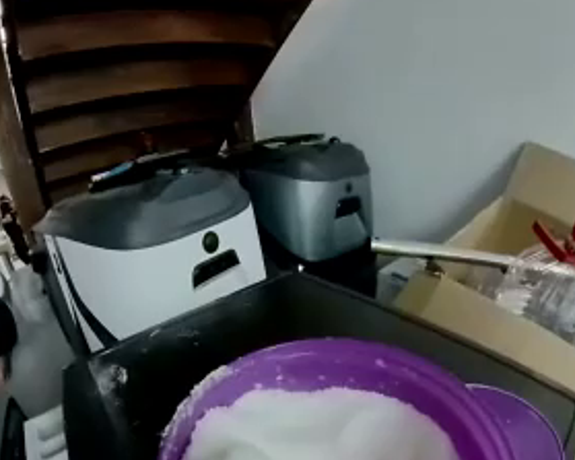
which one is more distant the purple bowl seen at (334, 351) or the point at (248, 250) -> The point at (248, 250)
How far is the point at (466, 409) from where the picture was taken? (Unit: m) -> 0.143 m
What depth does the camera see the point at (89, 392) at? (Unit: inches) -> 13.3 in
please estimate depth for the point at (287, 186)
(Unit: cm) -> 115.8 cm
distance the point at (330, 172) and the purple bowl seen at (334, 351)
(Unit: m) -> 1.052 m
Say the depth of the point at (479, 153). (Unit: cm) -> 120.9 cm
